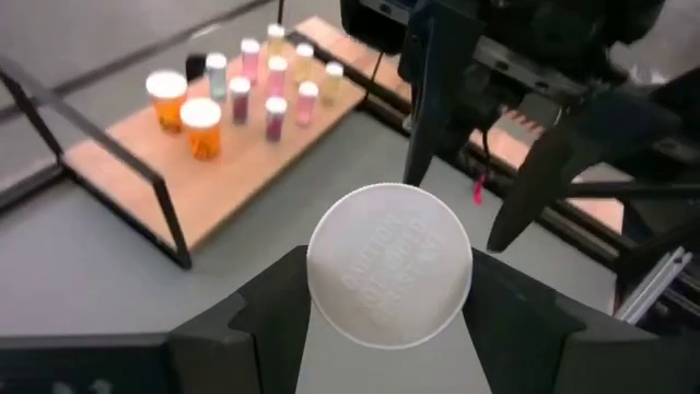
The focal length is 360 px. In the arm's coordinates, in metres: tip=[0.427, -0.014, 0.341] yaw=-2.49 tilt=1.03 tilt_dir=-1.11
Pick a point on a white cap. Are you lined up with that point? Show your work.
White cap: at (391, 266)
Where the gripper would land if lowered vertically: (385, 262)
Gap right in the picture ≈ -0.004 m
Gap up in the picture ≈ -0.009 m
Picture right, in the arm's axes = (cos(yaw), sin(yaw)) = (cos(-2.49), sin(-2.49)) = (-0.795, -0.606)
Picture up, in the arm's axes = (-sin(yaw), cos(yaw)) = (0.606, -0.795)
Move = gap right · picture right + gap up · picture up = -0.004 · (-0.795, -0.606) + (-0.009) · (0.606, -0.795) = (-0.002, 0.010) m
Target = tip + move = (0.427, -0.014) + (-0.002, 0.010) = (0.425, -0.004) m
Distance to move = √((-0.002)² + 0.010²) = 0.010 m
Lined up (within 0.02 m)? 0.010 < 0.02, so yes
